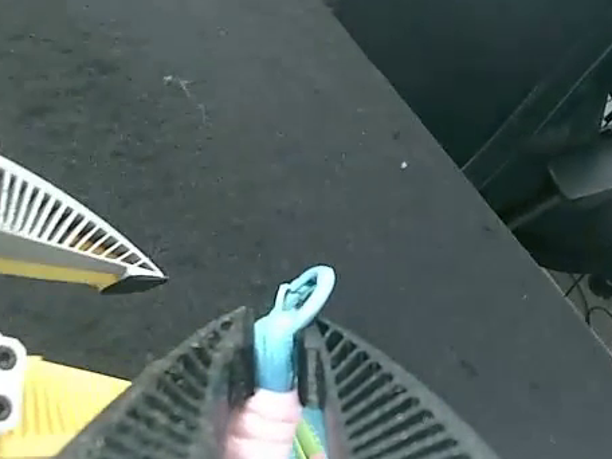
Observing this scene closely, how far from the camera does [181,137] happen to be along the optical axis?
393 mm

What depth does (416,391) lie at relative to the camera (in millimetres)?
103

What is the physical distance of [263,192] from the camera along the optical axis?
1.308 ft

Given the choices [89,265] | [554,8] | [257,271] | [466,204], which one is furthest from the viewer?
[554,8]

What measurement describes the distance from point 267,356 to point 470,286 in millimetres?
327

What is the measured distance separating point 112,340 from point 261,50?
0.260 m

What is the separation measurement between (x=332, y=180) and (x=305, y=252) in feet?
0.225

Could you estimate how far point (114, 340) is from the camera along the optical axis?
1.013 feet

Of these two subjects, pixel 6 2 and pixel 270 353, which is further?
pixel 6 2

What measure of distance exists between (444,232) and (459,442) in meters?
0.370

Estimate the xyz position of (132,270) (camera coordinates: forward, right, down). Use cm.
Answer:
(21.6, -6.2, 1.4)

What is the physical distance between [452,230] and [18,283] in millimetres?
296

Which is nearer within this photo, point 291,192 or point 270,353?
point 270,353

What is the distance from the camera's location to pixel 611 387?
1.439 ft

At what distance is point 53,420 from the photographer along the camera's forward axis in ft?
0.448

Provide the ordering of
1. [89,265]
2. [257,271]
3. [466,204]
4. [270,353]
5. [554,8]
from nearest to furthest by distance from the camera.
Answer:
[270,353] → [89,265] → [257,271] → [466,204] → [554,8]

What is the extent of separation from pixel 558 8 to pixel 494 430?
17.23 inches

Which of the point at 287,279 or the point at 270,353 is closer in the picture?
the point at 270,353

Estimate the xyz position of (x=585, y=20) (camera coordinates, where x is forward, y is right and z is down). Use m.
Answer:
(0.595, 0.276, -0.206)

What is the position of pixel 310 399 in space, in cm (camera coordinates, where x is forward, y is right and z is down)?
(12.6, 0.1, 3.5)

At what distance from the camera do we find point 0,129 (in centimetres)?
34.3

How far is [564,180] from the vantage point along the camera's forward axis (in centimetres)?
74.3

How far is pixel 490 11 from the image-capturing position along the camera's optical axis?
0.655 metres
